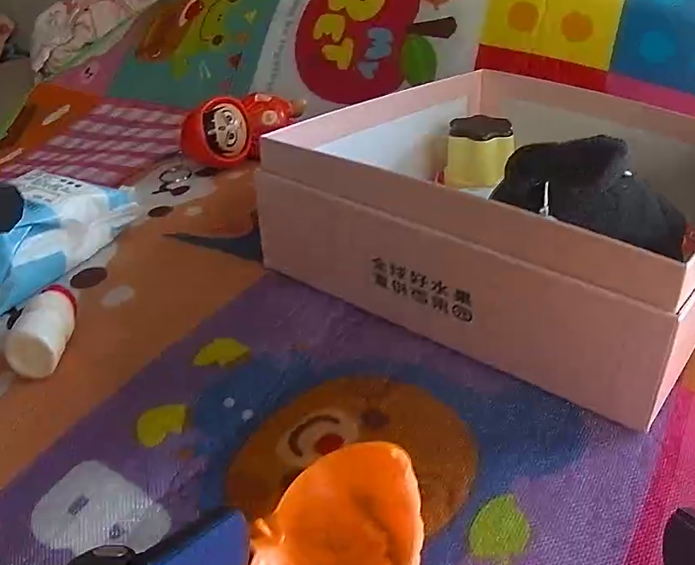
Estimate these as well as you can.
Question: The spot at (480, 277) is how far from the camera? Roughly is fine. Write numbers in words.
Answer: twenty-three centimetres

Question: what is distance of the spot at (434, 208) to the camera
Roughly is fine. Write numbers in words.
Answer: twenty-three centimetres

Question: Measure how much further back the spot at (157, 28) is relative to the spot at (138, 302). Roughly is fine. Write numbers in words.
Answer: thirty-two centimetres

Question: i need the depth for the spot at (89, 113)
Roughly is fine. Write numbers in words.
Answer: sixty-three centimetres

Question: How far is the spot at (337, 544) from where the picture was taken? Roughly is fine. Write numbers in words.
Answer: sixteen centimetres

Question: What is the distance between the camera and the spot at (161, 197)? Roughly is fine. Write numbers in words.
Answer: forty-two centimetres

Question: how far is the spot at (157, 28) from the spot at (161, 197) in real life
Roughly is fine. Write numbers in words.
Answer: thirty-one centimetres

